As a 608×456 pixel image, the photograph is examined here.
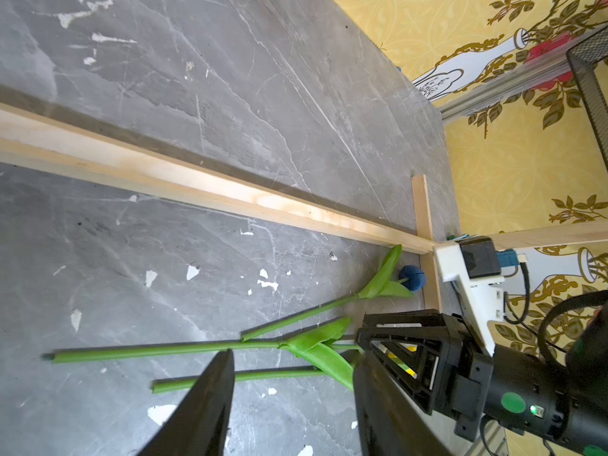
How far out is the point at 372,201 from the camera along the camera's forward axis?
0.40 m

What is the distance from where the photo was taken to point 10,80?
138 mm

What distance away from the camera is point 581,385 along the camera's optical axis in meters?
0.19

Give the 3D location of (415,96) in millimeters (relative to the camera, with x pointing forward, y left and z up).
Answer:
(612, -262, 293)

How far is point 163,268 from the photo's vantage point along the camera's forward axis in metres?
0.18

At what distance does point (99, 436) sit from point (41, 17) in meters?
0.25

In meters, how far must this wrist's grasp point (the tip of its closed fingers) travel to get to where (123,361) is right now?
0.13

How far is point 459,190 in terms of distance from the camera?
2.432 ft

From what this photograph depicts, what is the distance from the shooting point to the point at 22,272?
0.429 feet

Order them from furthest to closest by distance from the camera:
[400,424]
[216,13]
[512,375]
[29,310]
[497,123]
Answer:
1. [497,123]
2. [216,13]
3. [512,375]
4. [29,310]
5. [400,424]

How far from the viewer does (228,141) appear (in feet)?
0.77

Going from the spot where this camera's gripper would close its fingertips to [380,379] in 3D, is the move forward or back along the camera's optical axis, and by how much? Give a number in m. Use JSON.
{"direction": "back", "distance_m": 0.017}

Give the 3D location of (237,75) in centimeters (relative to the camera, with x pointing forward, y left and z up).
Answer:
(25.5, 6.9, 14.7)

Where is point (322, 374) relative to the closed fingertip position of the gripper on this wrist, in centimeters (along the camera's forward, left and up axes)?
(17.3, -2.4, -9.4)

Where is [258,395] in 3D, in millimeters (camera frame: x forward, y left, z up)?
(216, 39, -131)

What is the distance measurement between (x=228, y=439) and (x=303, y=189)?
224 mm

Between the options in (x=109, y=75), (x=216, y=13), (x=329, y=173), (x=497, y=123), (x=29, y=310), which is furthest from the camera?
(x=497, y=123)

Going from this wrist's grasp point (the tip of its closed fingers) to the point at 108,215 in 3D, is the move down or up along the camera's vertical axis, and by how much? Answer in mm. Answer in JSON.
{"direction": "up", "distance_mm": 56}

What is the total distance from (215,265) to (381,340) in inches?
6.91

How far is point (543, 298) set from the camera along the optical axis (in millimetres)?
603

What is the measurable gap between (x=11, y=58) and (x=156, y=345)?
7.38 inches

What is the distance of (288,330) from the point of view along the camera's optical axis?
24.8cm

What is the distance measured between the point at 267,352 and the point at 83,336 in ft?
0.45

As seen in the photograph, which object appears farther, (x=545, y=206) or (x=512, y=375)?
(x=545, y=206)

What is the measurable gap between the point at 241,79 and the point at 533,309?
29.67 inches

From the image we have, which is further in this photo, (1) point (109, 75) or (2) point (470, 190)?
(2) point (470, 190)
